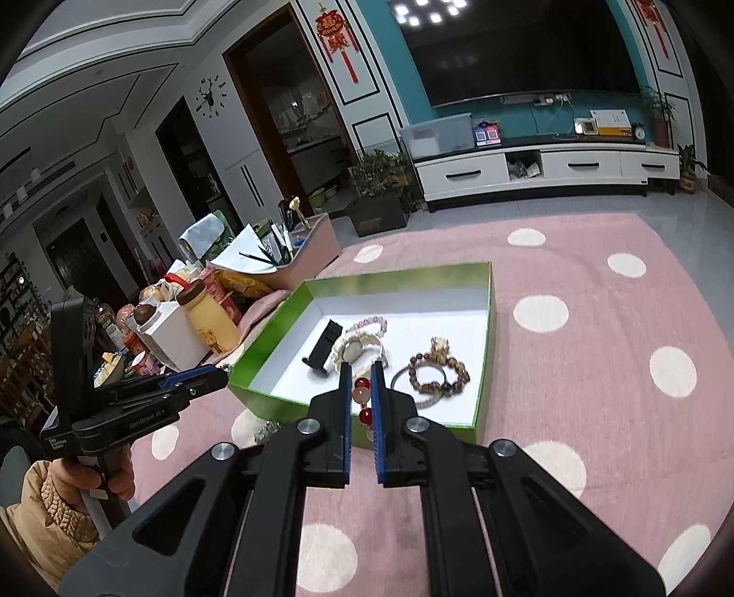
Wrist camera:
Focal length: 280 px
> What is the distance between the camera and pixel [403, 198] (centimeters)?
Somewhere near 186.0 cm.
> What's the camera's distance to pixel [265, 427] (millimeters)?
Estimated at 302 mm.
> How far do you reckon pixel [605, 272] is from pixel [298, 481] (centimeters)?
I'd say 44.8 cm.
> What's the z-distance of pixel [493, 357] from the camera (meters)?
Maybe 0.274 m.
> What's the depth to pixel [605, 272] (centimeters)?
I'd estimate 29.8 cm.
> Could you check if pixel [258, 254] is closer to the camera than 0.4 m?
No
